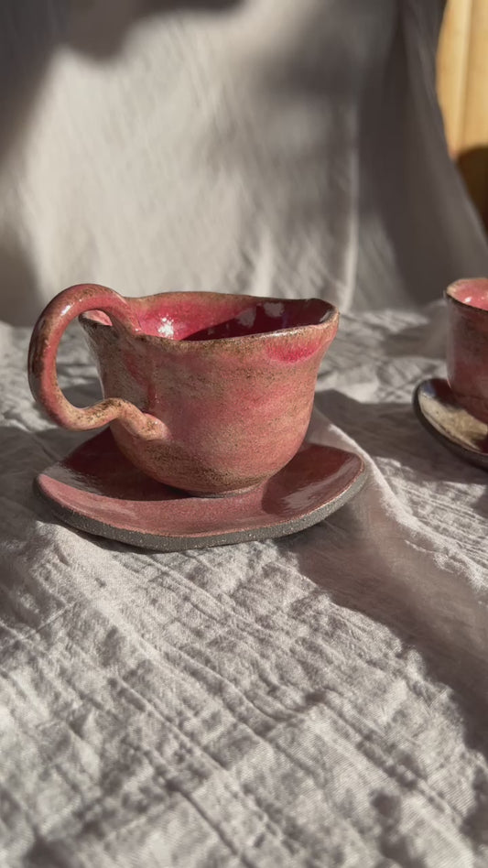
> What's your best estimate of how long the pink ceramic cup at (190, 380) is?
[A] 6.6 cm [B] 2.0 cm [C] 11.8 cm [D] 3.6 cm
C
> Straight-line distance, the pink ceramic cup at (190, 380) to the ceramic saucer at (187, 516)?
[A] 10.3 cm [B] 6.2 cm [C] 3.8 cm
B
> The cup handle: how wide?
[A] 2.5 cm [B] 1.3 cm [C] 4.8 cm [D] 9.0 cm
C
